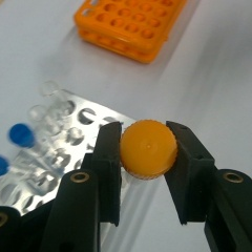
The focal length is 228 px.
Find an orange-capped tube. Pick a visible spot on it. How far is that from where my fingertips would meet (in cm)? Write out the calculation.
Where the fingertips would meet: at (142, 139), depth ≈ 11.2 cm
Orange-capped tube: at (148, 150), depth ≈ 8.7 cm
Ahead = object depth - fingertip depth = 8.7 - 11.2 = -2.5 cm
Right of the fingertips ≈ 0.0 cm
Down from the fingertips ≈ 0.3 cm
Total distance = √(ahead² + right² + down²) = √((-2.5)² + 0.0² + 0.3²) = 2.5 cm
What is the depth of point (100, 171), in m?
0.08
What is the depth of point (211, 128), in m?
0.30
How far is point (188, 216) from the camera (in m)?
0.08
